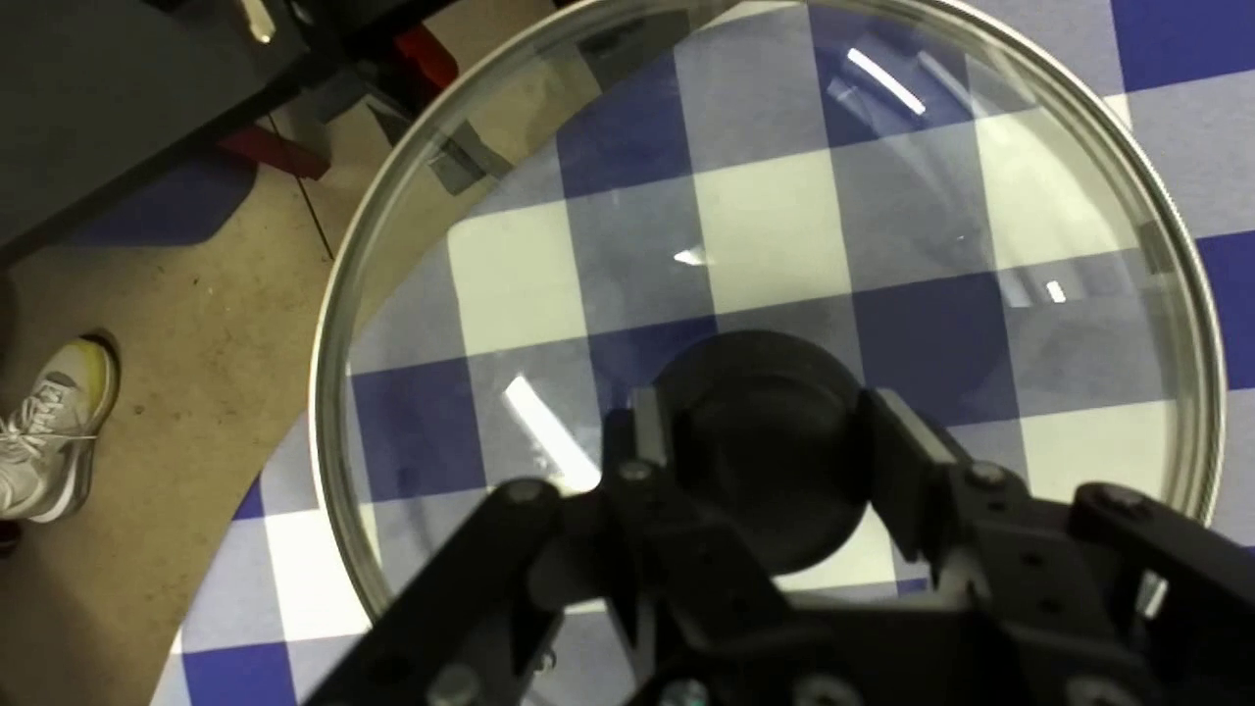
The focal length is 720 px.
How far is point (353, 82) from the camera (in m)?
0.20
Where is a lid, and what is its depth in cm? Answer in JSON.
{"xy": [829, 170], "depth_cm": 21.2}
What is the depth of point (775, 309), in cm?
21.6
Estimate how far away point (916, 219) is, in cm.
20.8
